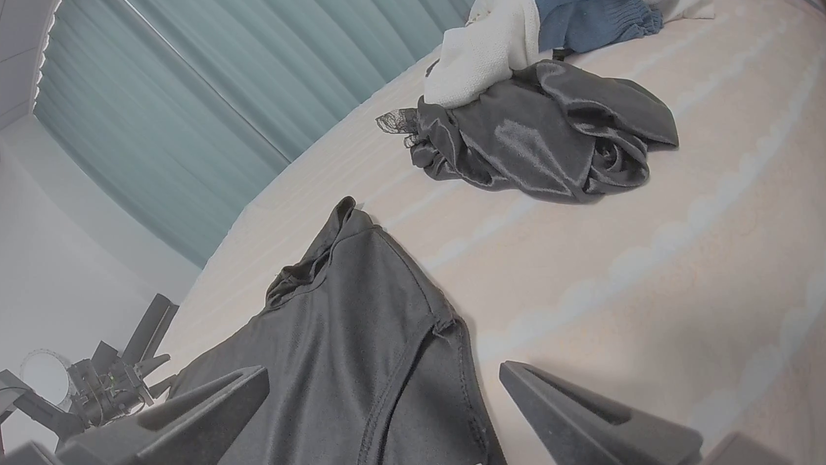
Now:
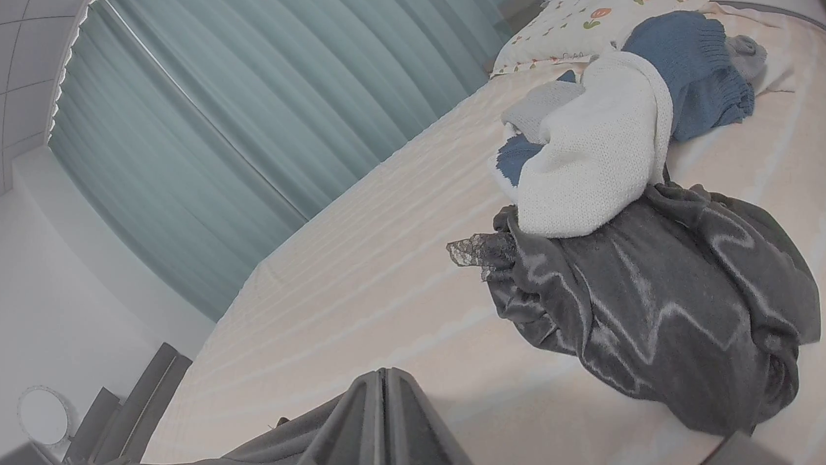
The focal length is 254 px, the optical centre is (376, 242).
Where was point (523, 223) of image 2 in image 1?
[426, 99]
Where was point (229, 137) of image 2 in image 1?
[215, 85]
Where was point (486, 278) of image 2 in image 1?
[408, 144]
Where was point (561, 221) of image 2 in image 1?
[448, 93]
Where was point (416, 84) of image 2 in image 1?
[397, 31]
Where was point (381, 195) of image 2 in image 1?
[355, 126]
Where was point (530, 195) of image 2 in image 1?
[431, 81]
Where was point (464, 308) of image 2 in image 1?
[396, 174]
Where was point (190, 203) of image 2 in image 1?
[178, 152]
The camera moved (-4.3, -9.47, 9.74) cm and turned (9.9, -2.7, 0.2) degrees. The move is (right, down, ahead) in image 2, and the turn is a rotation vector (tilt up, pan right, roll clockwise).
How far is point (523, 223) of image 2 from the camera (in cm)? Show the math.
In image 1: (426, 99)
Lens distortion: too large to triangulate
Estimated depth ≈ 17.1 cm
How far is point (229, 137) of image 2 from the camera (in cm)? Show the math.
In image 1: (215, 85)
Lens distortion: too large to triangulate
Estimated depth ≈ 132.6 cm
